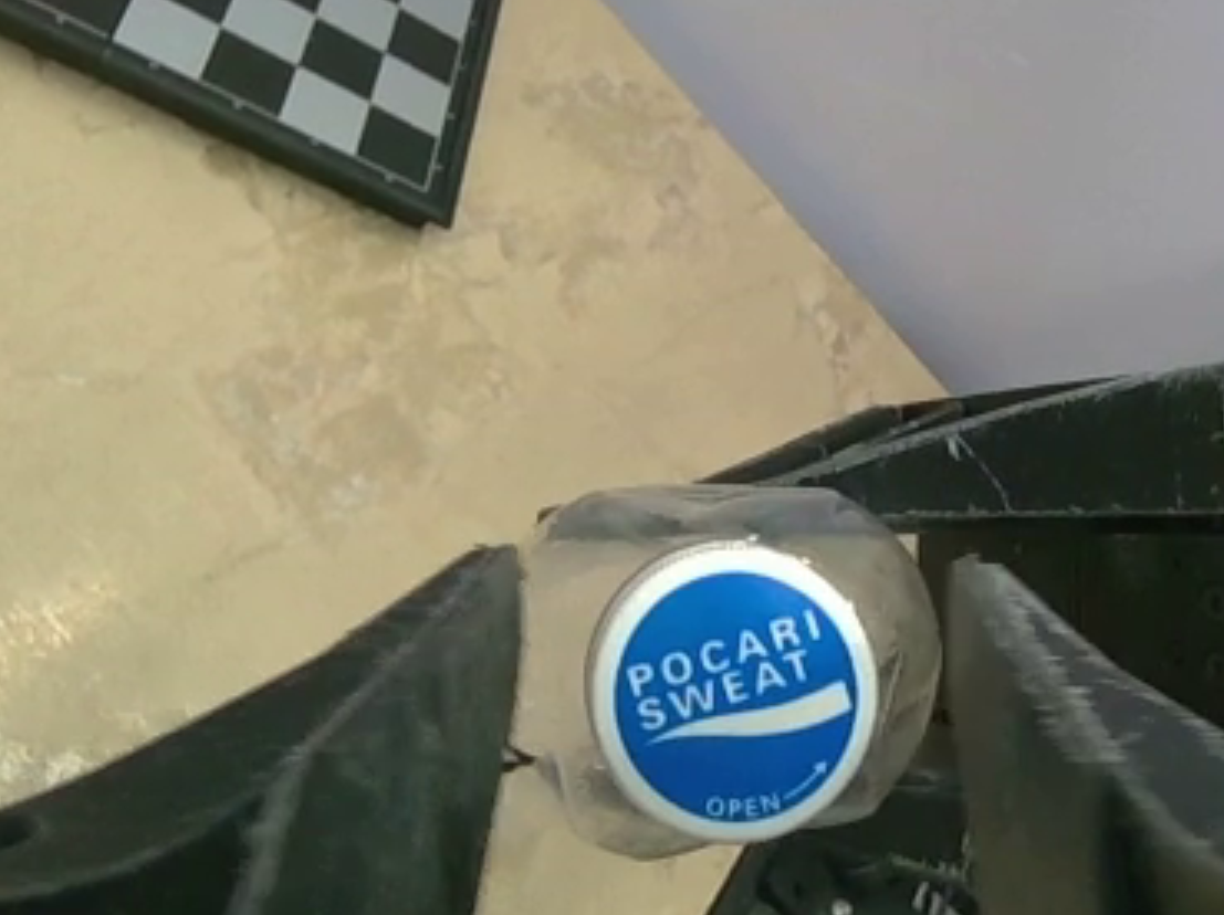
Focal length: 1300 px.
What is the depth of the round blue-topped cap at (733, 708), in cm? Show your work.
True size ≈ 2.9 cm
Opposite edges: (733, 542), (733, 840)
Apparent size = 840 - 542 = 298 px
Distance = focal length * true size / apparent size = 1300 * 2.9 / 298 = 12.7 cm
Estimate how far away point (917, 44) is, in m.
0.749
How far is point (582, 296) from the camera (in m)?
0.661
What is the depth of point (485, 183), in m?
0.655
